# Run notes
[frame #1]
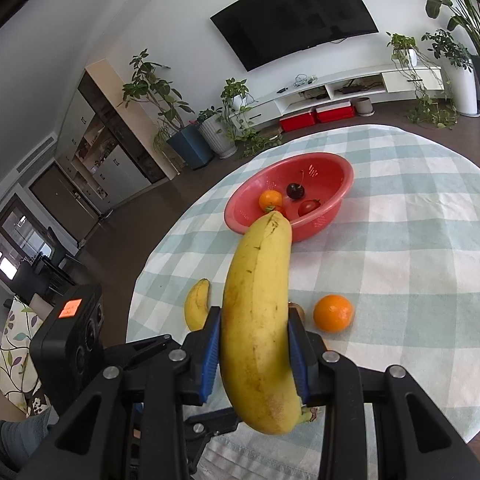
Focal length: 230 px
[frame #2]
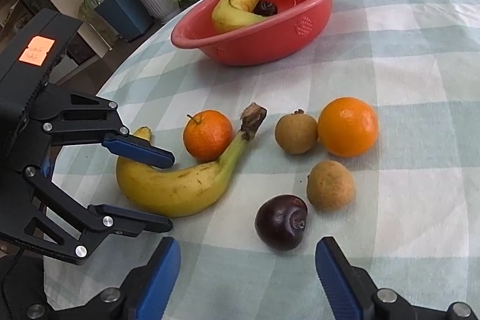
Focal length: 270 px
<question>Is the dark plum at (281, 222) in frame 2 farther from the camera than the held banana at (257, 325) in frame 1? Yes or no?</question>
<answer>yes</answer>
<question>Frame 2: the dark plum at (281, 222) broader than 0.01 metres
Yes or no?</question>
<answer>yes</answer>
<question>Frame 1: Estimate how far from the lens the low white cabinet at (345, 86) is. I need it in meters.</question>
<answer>1.494</answer>
